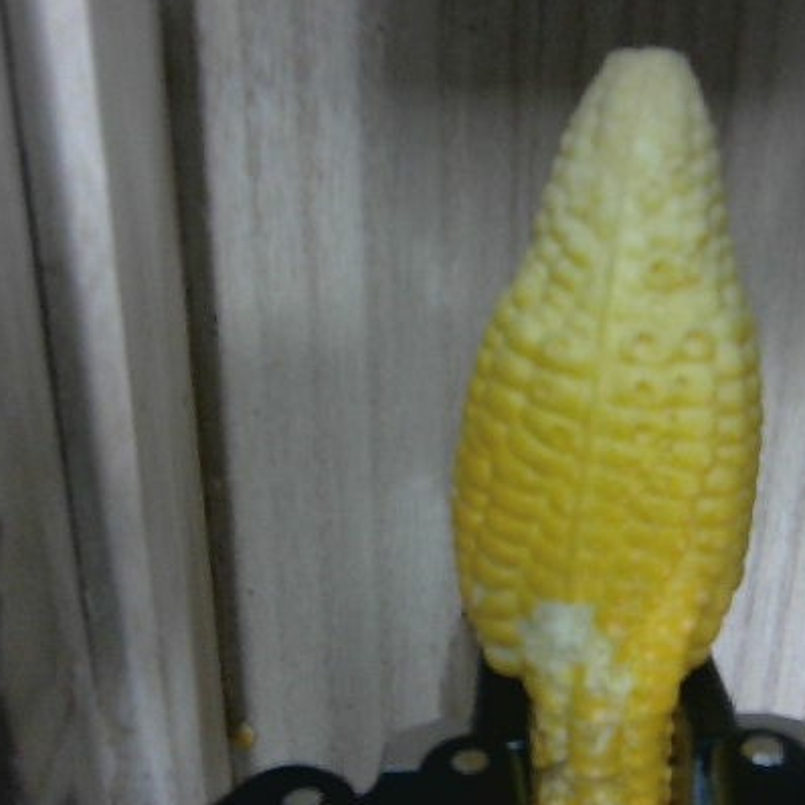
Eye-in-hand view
Work out how far the gripper fingertips are from the corn.
Answer:
About 6.5 centimetres.
